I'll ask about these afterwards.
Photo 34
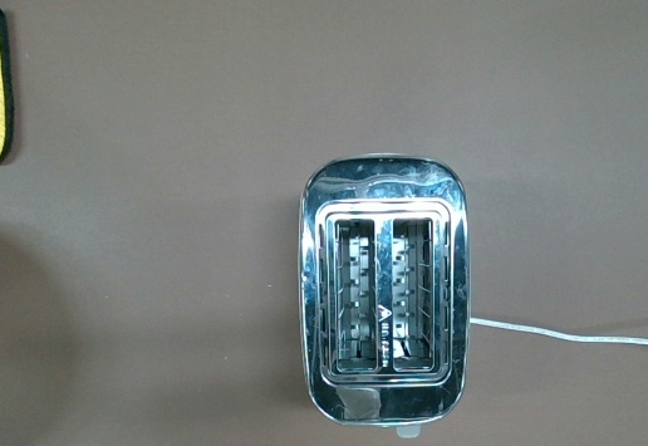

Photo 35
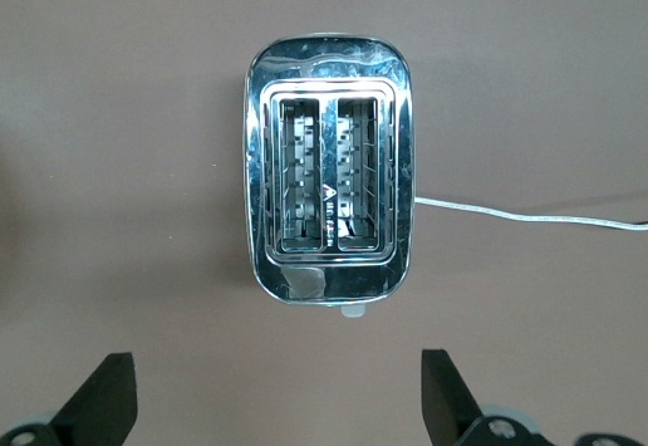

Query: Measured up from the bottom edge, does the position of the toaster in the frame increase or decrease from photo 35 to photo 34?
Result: Decrease
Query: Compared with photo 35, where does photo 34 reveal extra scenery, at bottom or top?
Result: Top
